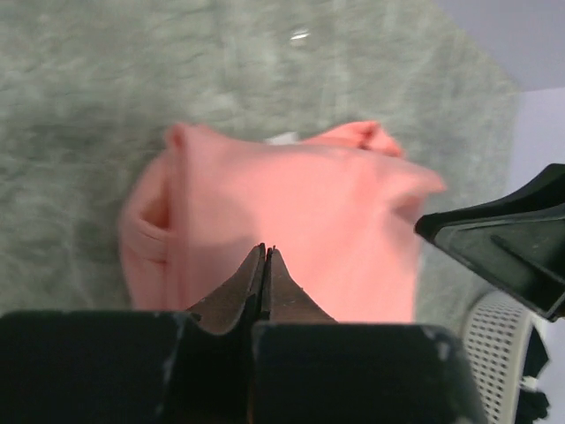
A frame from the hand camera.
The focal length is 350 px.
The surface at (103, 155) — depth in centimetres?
~14.4 centimetres.

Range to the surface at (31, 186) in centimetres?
~12.8 centimetres.

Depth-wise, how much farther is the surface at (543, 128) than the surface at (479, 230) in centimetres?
~42.4 centimetres.

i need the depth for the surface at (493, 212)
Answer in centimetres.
~22.3 centimetres.

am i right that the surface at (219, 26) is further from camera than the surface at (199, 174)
Yep.

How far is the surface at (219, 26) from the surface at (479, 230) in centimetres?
~19.0 centimetres.

